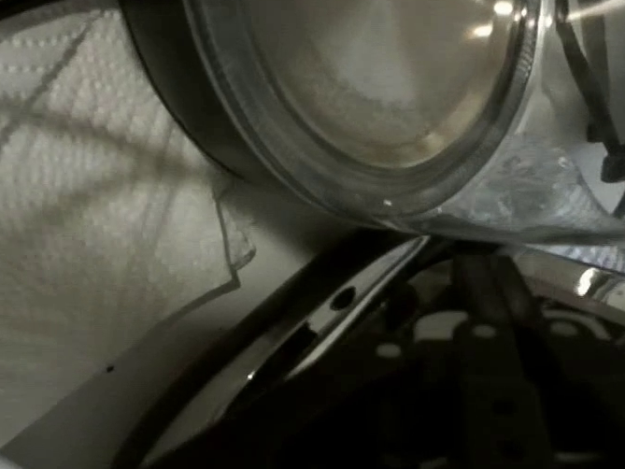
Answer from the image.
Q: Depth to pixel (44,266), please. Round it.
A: About 0.19 metres.
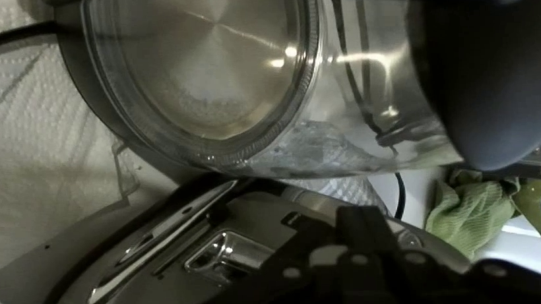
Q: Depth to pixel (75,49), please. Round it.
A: About 0.22 metres.
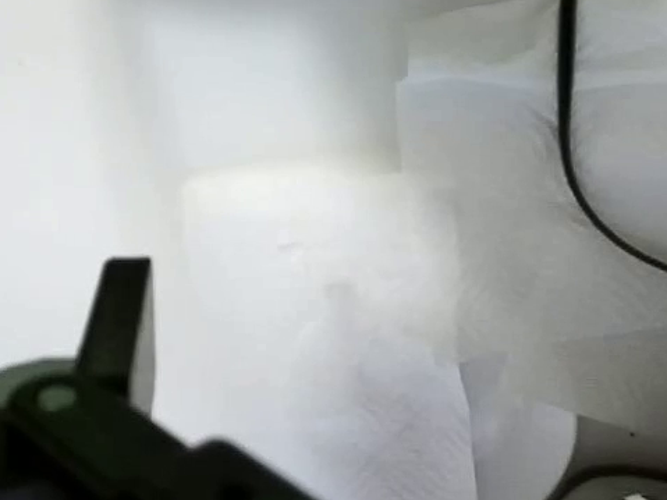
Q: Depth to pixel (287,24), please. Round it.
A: About 0.55 metres.
